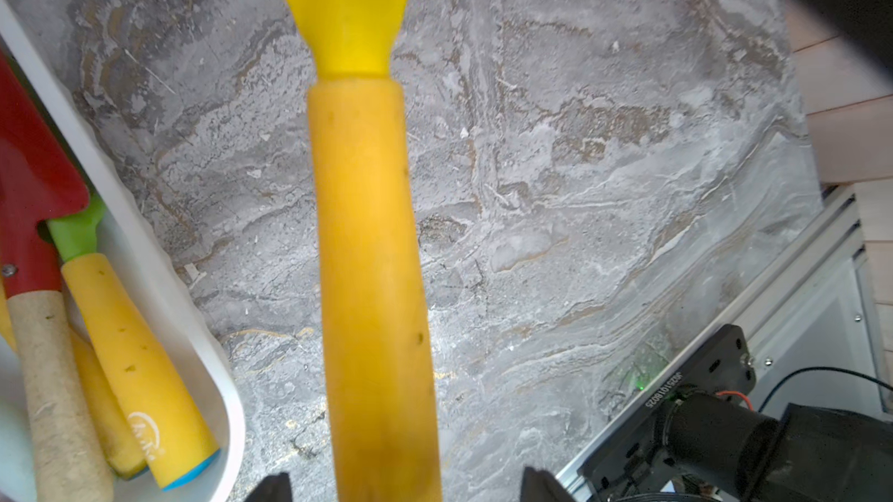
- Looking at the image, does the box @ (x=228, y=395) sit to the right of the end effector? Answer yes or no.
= No.
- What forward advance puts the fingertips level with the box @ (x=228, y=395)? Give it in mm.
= 49
